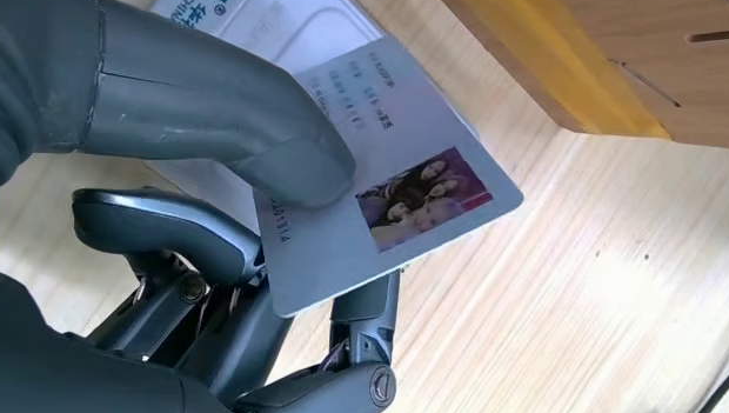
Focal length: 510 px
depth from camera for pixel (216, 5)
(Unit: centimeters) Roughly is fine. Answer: 18 centimeters
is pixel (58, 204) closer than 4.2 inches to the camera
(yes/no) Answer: no
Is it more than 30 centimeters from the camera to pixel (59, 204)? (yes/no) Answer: no
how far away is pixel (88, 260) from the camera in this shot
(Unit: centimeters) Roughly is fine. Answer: 20 centimeters
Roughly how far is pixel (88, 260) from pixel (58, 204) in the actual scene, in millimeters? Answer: 25 millimeters
